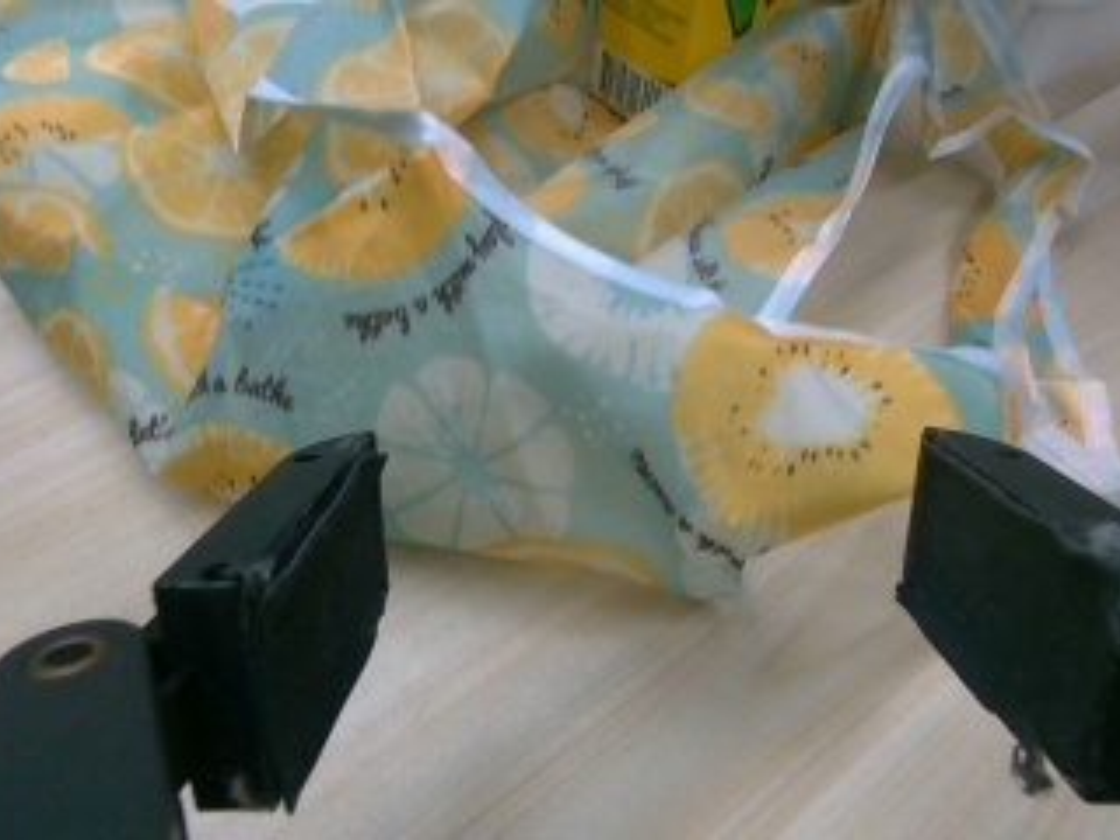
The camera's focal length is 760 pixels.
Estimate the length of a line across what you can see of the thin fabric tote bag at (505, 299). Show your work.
Physical size ≈ 28.2 cm
Endpoints: (15, 299), (1055, 299)
Size in the image = 1055 - 15 = 1040 px
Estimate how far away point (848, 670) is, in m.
0.159
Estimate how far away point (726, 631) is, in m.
0.163
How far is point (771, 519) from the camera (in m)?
0.135
